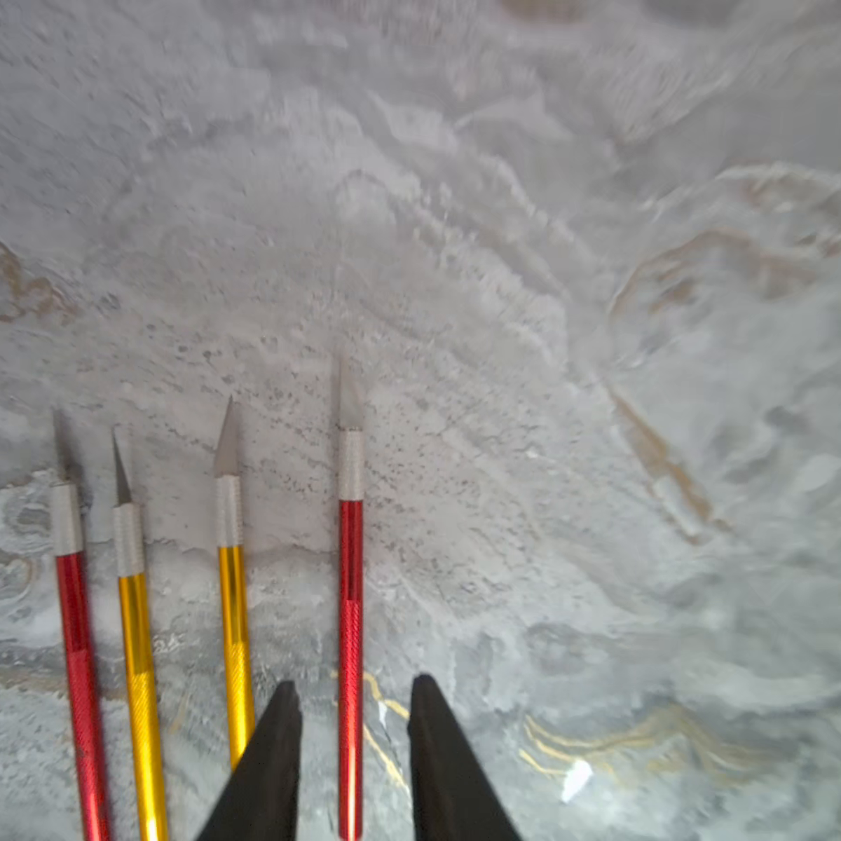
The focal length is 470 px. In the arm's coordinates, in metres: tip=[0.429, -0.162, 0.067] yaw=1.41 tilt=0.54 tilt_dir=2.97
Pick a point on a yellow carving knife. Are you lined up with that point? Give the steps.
Yellow carving knife: at (145, 728)
Going straight down, the gripper lands at: (355, 620)
Gap right in the picture ≈ -0.063 m
Gap up in the picture ≈ -0.029 m
Picture right, in the arm's axes = (cos(yaw), sin(yaw)) = (cos(1.41), sin(1.41)) = (0.160, 0.987)
Picture up, in the arm's axes = (-sin(yaw), cos(yaw)) = (-0.987, 0.160)
Move = gap right × picture right + gap up × picture up = -0.063 × (0.160, 0.987) + (-0.029) × (-0.987, 0.160) = (0.019, -0.067) m
Goal = tip + move = (0.429, -0.162) + (0.019, -0.067) = (0.448, -0.229) m
Distance to move = √(0.019² + (-0.067)²) = 0.070 m
Lined up (within 0.02 m)? 0.070 ≥ 0.02, so no
